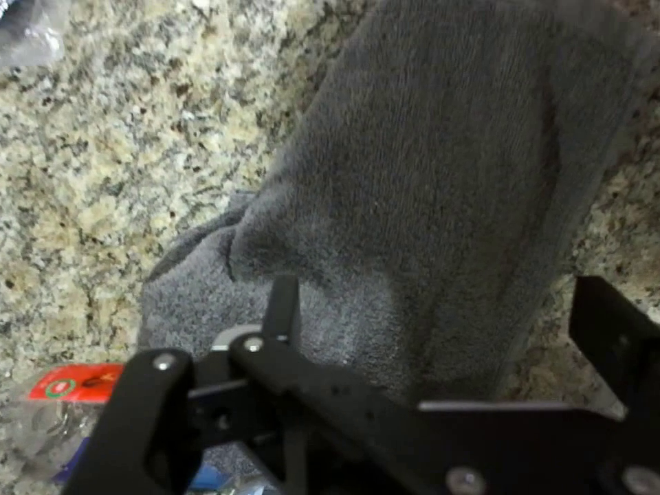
Which is the far one, the dark grey towel seen at (424, 172) or the red-labelled plastic package seen at (77, 381)? Answer in a sentence. It's the red-labelled plastic package.
Please give distance of the dark grey towel seen at (424, 172) from the speckled granite counter seen at (74, 207). Report lengths in mm. Roughly is fine. Tell me briefly. Around 233 mm.
How far into the scene is the speckled granite counter seen at (74, 207), counting from the camera? Report lengths in mm. Roughly is fine. Answer in a sentence. The depth is 341 mm.
How far away from the viewer does the spot at (418, 217) sit? Report lengths in mm. Roughly is fine. Tell me briefly. Approximately 262 mm.
depth from camera for the spot at (190, 219)
Report lengths in mm. Roughly is fine. Tell me briefly. Estimated at 337 mm.
I'm trying to tell which is farther from the camera, the spot at (3, 460) or the spot at (599, 475). Tell me briefly. Farther: the spot at (3, 460)
Report the depth value at the spot at (583, 243). Report lengths in mm. Roughly is fine. Tell me briefly. Depth: 325 mm.
